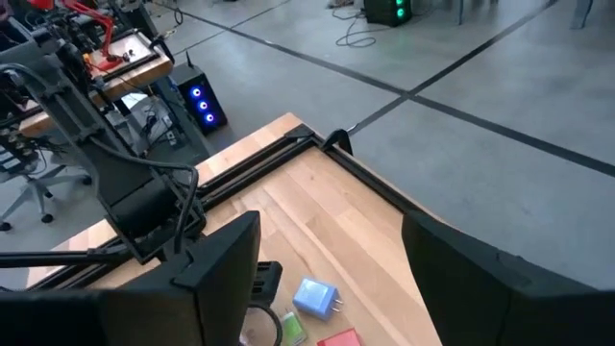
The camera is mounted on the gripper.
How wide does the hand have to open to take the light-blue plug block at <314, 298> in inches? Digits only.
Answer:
2.2
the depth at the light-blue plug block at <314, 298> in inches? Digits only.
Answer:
18.2
